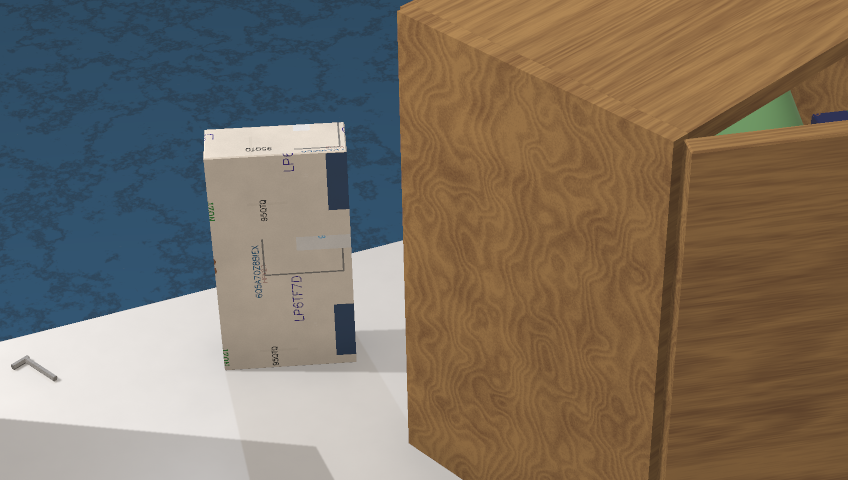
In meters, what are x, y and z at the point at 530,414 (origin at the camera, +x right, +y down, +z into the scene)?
(0.066, 0.108, 1.106)

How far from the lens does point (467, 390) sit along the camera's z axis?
1.146 m

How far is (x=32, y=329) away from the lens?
2.701m

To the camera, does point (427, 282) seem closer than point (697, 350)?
No

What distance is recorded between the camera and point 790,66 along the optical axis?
0.977 metres

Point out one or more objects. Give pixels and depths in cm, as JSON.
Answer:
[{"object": "box", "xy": [281, 244], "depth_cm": 123.3}]

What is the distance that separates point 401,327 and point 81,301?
1.515 m

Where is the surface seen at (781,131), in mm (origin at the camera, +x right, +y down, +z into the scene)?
(184, -56, 922)

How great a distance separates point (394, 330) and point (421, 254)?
217 mm

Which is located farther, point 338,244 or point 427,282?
point 338,244

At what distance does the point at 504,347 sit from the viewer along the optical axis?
109.7cm

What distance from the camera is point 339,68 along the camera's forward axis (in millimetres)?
3338

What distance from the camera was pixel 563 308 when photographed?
103.8 cm

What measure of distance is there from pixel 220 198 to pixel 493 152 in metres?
0.255

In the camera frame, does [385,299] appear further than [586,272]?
Yes

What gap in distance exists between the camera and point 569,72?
0.975 meters

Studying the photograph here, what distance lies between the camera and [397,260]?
140.1 centimetres

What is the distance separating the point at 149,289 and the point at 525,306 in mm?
1783
